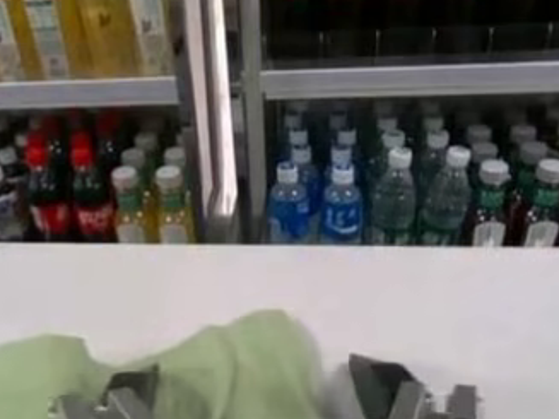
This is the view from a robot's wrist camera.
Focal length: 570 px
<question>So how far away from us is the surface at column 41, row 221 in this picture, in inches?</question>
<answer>35.0</answer>
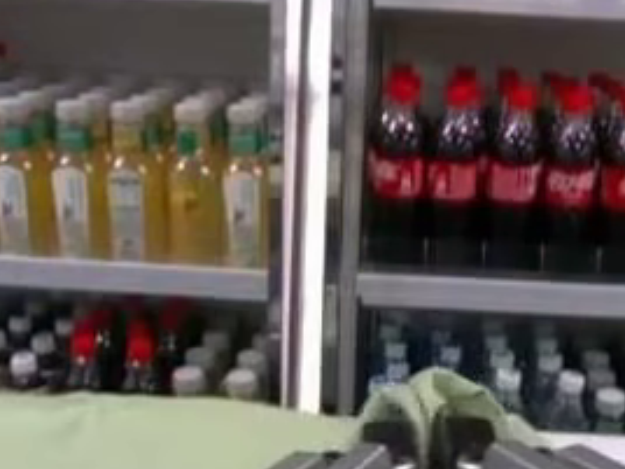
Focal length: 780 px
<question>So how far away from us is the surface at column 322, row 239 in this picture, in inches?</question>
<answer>33.3</answer>
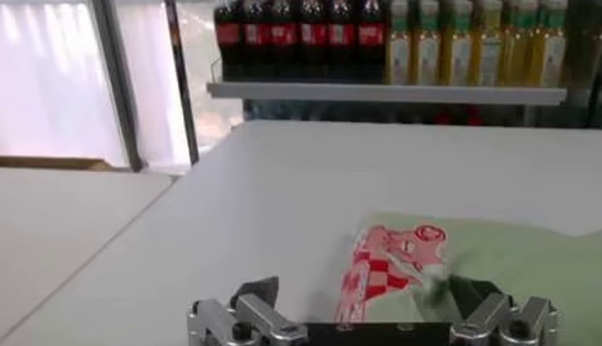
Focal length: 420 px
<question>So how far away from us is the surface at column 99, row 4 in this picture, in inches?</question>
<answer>69.2</answer>
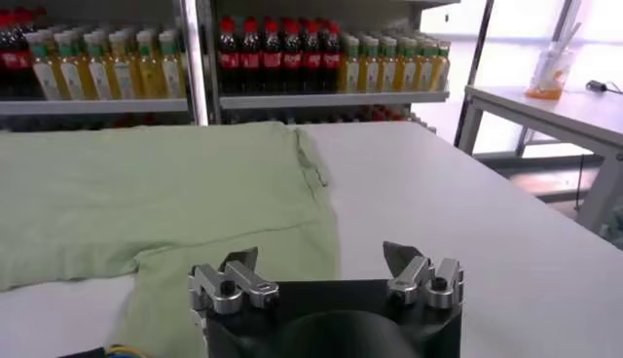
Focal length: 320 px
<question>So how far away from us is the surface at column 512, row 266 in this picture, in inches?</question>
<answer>12.3</answer>
